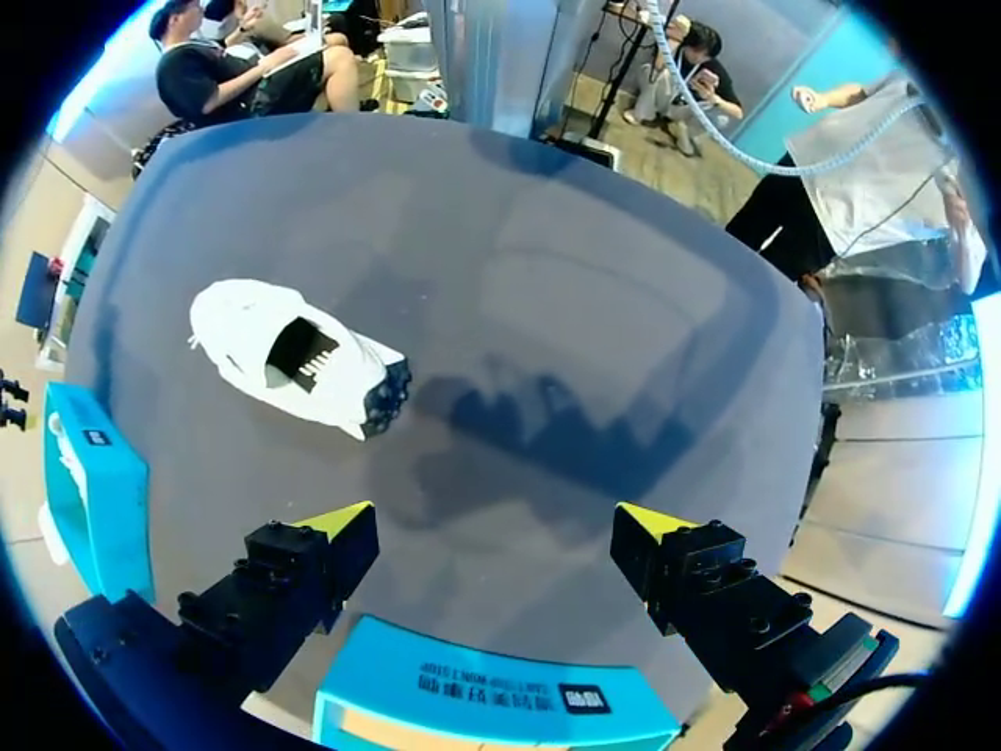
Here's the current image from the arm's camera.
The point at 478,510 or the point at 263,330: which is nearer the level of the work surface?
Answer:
point at 478,510
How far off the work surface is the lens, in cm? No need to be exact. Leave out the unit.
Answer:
33
